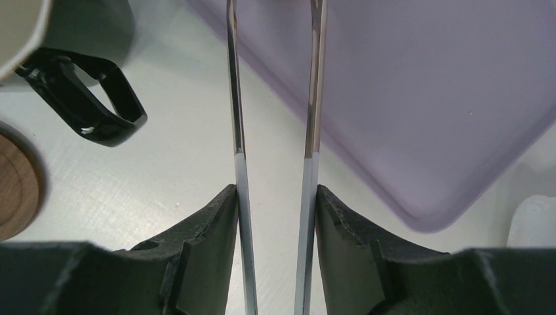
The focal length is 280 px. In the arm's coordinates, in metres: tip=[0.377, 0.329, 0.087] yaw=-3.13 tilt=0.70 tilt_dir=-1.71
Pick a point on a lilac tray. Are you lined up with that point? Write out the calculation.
Lilac tray: at (438, 106)
Going straight down, the gripper lands at: (265, 159)
Offset right in the picture ≈ 0.143 m
Offset up in the picture ≈ 0.041 m
Picture right, in the arm's axes = (cos(yaw), sin(yaw)) = (cos(-3.13), sin(-3.13)) = (-1.000, -0.012)
Picture up, in the arm's axes = (-sin(yaw), cos(yaw)) = (0.012, -1.000)
Move = offset right × picture right + offset up × picture up = 0.143 × (-1.000, -0.012) + 0.041 × (0.012, -1.000) = (-0.143, -0.043) m
Goal = tip + move = (0.377, 0.329) + (-0.143, -0.043) = (0.234, 0.286) m
Length of the move = √((-0.143)² + (-0.043)²) = 0.149 m
Lined up (within 0.02 m)? 0.149 ≥ 0.02, so no
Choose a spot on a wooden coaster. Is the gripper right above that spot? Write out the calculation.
Wooden coaster: at (19, 190)
Going straight down, the gripper lands at: (265, 159)
Offset right in the picture ≈ -0.175 m
Offset up in the picture ≈ -0.016 m
Picture right, in the arm's axes = (cos(yaw), sin(yaw)) = (cos(-3.13), sin(-3.13)) = (-1.000, -0.012)
Picture up, in the arm's axes = (-sin(yaw), cos(yaw)) = (0.012, -1.000)
Move = offset right × picture right + offset up × picture up = -0.175 × (-1.000, -0.012) + (-0.016) × (0.012, -1.000) = (0.175, 0.018) m
Goal = tip + move = (0.377, 0.329) + (0.175, 0.018) = (0.552, 0.347) m
Length of the move = √(0.175² + 0.018²) = 0.176 m
Lined up (within 0.02 m)? 0.176 ≥ 0.02, so no
